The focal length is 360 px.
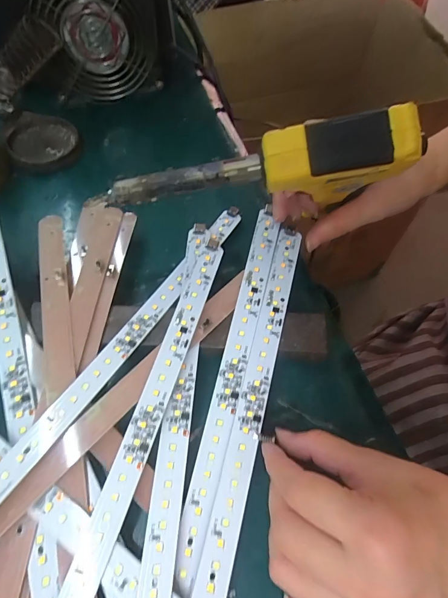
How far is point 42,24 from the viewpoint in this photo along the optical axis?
0.319 meters

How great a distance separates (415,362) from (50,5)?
17.42 inches

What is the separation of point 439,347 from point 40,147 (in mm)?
425

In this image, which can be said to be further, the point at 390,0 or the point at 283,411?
the point at 390,0

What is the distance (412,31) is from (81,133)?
98.9 centimetres

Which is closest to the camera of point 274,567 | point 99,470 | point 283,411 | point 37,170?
point 274,567

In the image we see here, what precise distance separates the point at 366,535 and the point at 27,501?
0.562 feet

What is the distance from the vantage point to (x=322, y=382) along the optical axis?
241mm

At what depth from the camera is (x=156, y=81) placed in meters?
0.396

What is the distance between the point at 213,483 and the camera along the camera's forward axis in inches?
7.87

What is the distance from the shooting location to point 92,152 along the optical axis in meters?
0.372

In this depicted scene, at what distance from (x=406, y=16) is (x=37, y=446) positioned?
118.9 centimetres

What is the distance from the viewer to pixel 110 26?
1.126 feet

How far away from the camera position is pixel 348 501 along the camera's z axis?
14.7 centimetres

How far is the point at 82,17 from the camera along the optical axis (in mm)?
332

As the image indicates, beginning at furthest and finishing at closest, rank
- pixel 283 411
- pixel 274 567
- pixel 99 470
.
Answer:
pixel 283 411 → pixel 99 470 → pixel 274 567

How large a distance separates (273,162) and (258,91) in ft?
2.577

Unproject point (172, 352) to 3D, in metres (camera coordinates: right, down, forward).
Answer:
(-0.033, 0.036, 0.229)

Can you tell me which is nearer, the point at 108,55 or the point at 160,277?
the point at 160,277

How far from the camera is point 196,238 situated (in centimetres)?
28.3

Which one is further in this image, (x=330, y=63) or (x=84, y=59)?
(x=330, y=63)

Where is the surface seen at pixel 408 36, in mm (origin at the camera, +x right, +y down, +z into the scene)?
(475, -668, 951)

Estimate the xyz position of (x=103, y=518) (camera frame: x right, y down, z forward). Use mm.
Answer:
(-66, 120, 187)
